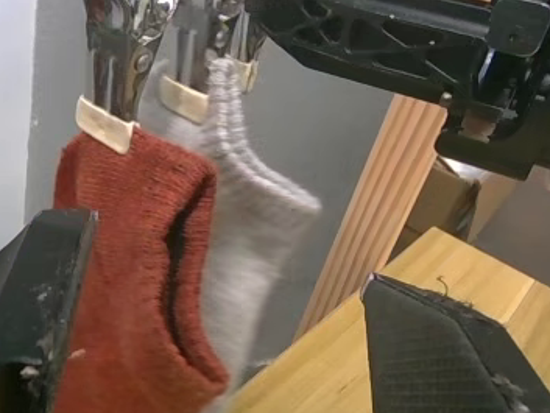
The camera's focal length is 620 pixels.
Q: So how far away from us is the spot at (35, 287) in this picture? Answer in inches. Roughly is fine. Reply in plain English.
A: The camera is separated from the spot at (35, 287) by 3 in.
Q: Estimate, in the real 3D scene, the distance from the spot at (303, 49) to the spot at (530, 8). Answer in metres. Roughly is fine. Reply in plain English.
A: The distance of the spot at (303, 49) from the spot at (530, 8) is about 0.06 m.
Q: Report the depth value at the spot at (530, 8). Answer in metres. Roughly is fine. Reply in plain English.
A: The estimated depth of the spot at (530, 8) from the camera is 0.16 m.
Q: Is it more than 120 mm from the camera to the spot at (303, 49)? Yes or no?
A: yes
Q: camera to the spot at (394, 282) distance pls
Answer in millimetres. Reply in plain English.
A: In camera coordinates, the spot at (394, 282) has a depth of 101 mm.
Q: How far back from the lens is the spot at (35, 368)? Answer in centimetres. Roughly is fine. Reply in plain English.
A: The camera sees the spot at (35, 368) at a depth of 6 cm.
